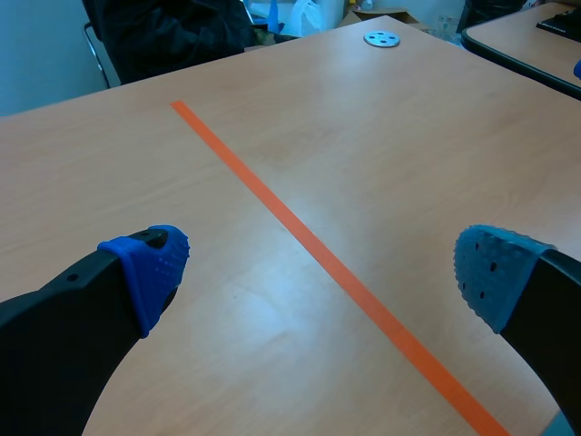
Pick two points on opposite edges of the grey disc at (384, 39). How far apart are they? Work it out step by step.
True size ≈ 7.4 cm
Endpoints: (364, 39), (398, 39)
Size in the image = 398 − 364 = 34 px
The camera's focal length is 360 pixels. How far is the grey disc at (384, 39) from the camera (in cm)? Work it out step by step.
Depth = focal length × true size / size in the image = 360 × 7.4 / 34 = 78.4 cm
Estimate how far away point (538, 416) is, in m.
0.284
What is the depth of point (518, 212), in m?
0.434
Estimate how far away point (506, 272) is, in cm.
8.5
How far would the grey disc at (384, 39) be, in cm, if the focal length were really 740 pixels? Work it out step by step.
Depth = focal length × true size / size in the image = 740 × 7.4 / 34 = 161.1 cm
